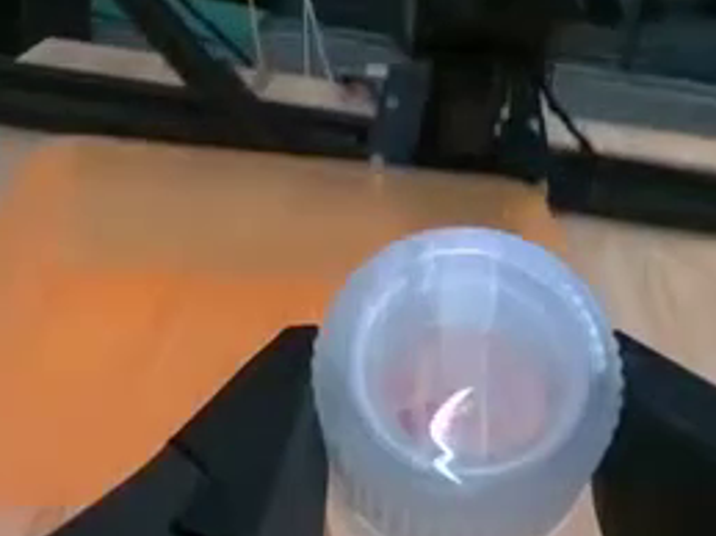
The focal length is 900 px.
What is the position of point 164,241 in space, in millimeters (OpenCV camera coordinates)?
(-106, -15, 493)

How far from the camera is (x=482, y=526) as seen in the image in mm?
85

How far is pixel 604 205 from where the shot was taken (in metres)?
0.583

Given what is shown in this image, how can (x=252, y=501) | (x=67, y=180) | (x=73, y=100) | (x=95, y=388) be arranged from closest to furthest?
1. (x=252, y=501)
2. (x=95, y=388)
3. (x=67, y=180)
4. (x=73, y=100)

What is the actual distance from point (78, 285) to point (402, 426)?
39.9 cm

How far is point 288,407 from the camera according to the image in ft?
0.272

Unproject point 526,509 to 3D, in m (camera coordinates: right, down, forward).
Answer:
(0.016, 0.023, 0.085)

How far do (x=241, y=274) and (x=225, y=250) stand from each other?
25 mm

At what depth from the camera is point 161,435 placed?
0.364 meters

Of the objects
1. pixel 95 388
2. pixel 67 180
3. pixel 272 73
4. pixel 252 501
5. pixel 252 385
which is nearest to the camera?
pixel 252 501

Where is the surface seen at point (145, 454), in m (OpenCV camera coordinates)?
(-0.083, 0.072, 0.354)

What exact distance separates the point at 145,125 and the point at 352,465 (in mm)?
545

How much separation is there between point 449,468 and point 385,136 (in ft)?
1.672

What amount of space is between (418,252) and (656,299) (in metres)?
0.449

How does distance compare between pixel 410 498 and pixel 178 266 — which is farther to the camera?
pixel 178 266

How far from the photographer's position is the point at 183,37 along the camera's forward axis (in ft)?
1.848

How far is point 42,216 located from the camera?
0.433 meters

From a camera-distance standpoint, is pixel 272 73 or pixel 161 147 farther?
pixel 272 73

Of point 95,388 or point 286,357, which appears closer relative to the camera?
point 286,357

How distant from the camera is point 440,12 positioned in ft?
1.716

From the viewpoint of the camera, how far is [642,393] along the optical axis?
86 mm

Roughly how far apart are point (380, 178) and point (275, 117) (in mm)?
125

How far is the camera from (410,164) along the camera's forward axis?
1.902ft
